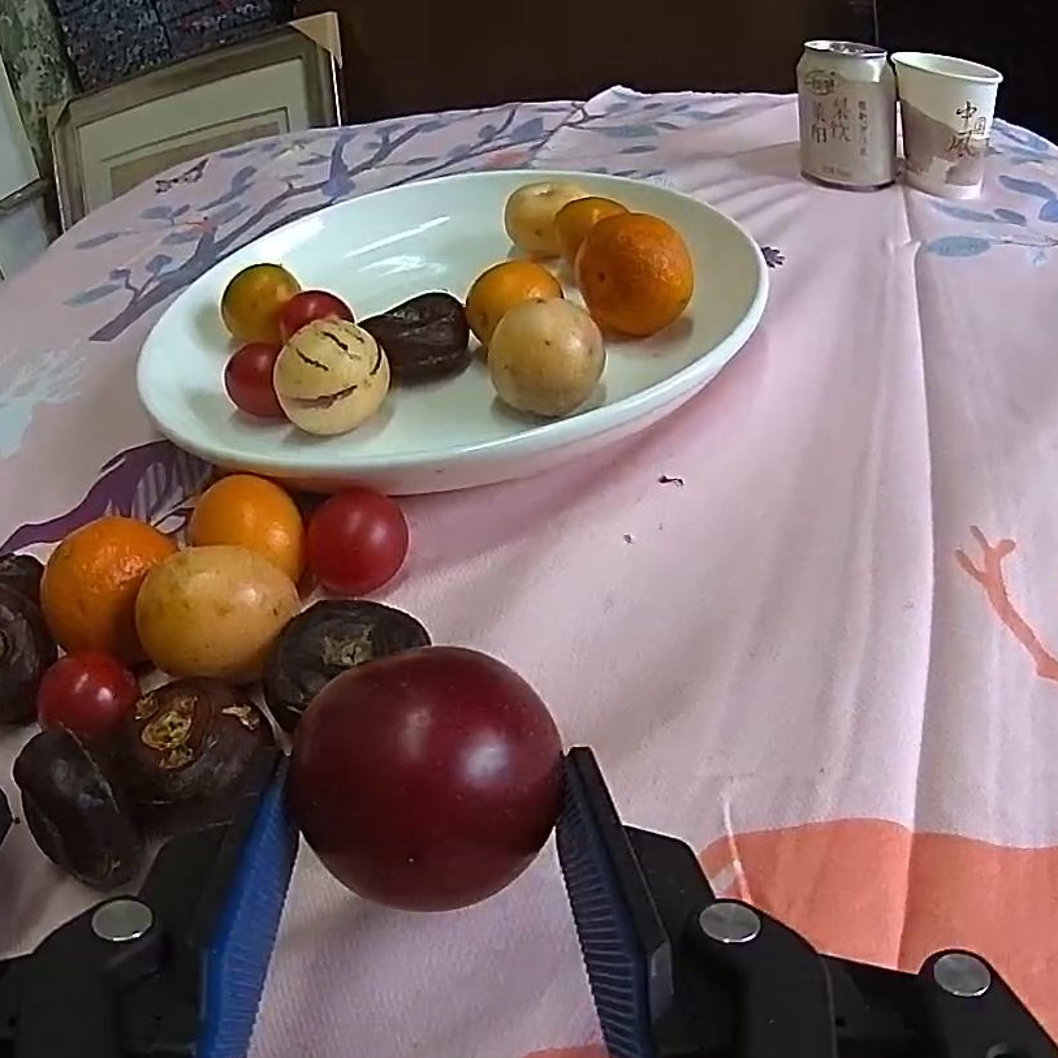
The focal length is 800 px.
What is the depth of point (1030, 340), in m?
0.253
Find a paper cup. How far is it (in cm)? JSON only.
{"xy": [948, 95], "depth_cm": 33.4}
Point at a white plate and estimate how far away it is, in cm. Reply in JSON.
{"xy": [427, 236], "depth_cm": 39.8}
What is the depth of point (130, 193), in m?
0.707
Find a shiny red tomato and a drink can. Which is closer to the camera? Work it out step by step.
Shiny red tomato: pixel (355, 530), depth ~ 22.7 cm
Drink can: pixel (847, 83), depth ~ 36.4 cm
Depths: 22.7 < 36.4
Closer: shiny red tomato
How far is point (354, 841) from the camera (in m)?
0.105
